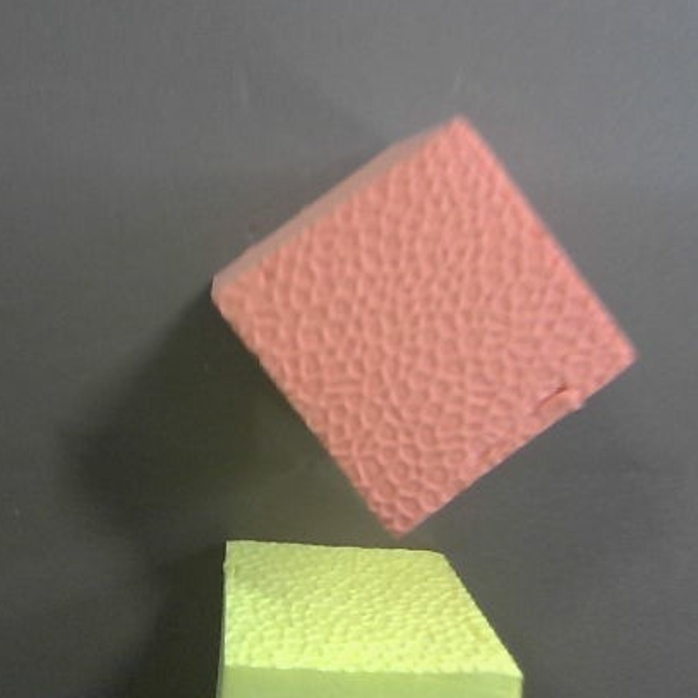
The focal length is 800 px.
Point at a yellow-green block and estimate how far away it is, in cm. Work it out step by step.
Pixel: (347, 621)
Endpoints: (223, 619), (486, 619)
Size in pixels = 486 - 223 = 263 px
Real size: about 6.1 cm
Distance from the camera = focal length * real size / size in pixels = 800 * 6.1 / 263 = 18.6 cm
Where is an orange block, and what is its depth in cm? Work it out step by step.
Pixel: (419, 316)
Endpoints: (299, 412), (546, 230)
Size in pixels = sqrt((546 - 299)^2 + (412 - 230)^2) = 307 px
Real size: about 5.9 cm
Distance from the camera = focal length * real size / size in pixels = 800 * 5.9 / 307 = 15.4 cm
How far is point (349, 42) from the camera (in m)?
0.208
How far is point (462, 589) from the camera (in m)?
0.200
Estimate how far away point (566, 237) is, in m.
0.216
